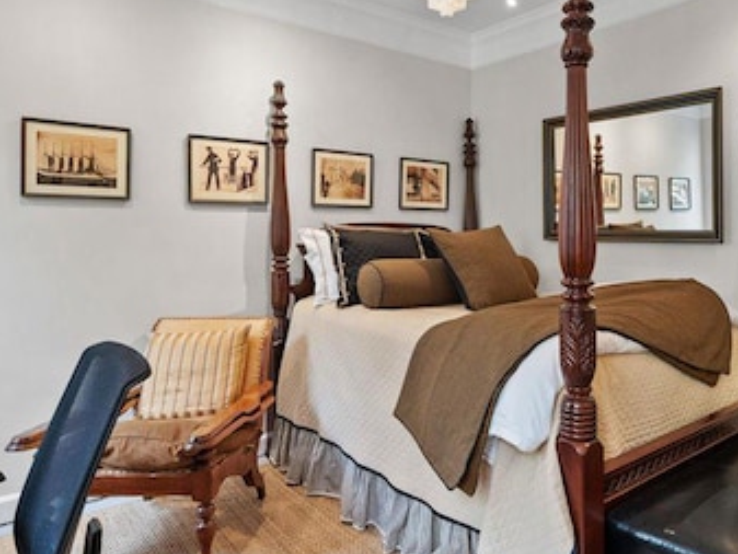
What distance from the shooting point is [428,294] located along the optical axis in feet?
10.2

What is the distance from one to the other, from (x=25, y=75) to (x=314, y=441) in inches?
85.4

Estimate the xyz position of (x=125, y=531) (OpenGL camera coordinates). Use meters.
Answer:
(-1.02, -1.11, -2.88)

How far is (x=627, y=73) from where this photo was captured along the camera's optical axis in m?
3.19

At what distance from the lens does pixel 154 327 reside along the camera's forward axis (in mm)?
3168

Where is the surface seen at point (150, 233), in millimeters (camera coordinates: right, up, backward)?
(-1077, 237, -3229)

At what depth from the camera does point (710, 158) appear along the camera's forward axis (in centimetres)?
281

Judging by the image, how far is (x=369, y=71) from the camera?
3826 millimetres

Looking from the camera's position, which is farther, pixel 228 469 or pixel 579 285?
pixel 228 469

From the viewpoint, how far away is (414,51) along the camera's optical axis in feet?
13.1

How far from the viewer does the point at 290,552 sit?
8.39ft

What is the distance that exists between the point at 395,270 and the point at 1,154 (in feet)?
6.01

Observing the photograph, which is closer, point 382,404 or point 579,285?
point 579,285

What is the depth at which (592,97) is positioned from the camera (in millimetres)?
3415

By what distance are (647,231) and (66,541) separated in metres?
3.02

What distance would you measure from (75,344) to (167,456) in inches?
39.0

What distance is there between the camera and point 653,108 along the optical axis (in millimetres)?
3044

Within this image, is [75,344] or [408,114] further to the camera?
[408,114]

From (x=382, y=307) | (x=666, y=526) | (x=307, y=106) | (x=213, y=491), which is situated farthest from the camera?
(x=307, y=106)

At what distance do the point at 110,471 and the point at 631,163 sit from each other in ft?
9.73

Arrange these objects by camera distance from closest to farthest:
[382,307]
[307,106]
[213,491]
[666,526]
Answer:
[666,526]
[213,491]
[382,307]
[307,106]

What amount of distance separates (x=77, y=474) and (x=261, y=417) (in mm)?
1590

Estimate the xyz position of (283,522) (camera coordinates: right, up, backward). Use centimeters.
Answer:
(-35, -110, -282)
